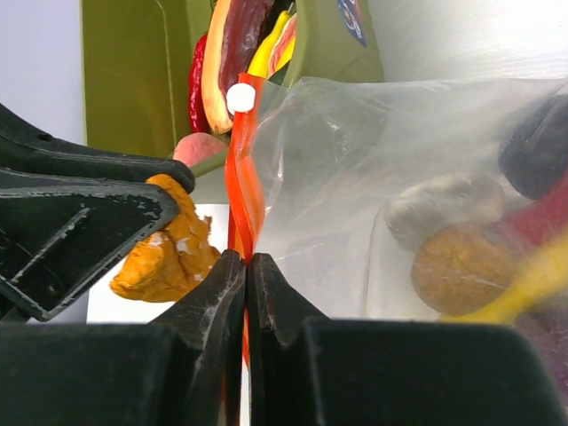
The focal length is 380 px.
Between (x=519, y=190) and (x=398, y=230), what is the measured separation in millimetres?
89

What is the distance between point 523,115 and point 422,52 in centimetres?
10.1

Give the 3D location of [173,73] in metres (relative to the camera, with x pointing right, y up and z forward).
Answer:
(-0.142, 0.179, 0.479)

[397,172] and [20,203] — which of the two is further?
[397,172]

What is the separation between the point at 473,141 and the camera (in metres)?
0.305

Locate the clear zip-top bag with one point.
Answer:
[413, 177]

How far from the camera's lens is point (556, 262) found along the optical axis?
0.843 ft

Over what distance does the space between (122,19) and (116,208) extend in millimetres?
393

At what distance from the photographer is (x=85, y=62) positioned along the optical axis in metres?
0.391

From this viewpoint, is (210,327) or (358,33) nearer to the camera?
(210,327)

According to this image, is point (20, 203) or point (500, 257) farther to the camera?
point (500, 257)

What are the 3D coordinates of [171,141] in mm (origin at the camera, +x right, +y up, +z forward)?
(-136, 86, 453)

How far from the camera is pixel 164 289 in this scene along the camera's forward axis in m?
0.160

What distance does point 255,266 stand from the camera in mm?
121

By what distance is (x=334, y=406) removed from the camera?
3.2 centimetres

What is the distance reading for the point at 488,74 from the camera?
30.8 centimetres

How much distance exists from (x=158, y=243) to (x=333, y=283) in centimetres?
20.6

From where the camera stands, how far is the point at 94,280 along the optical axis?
0.536ft
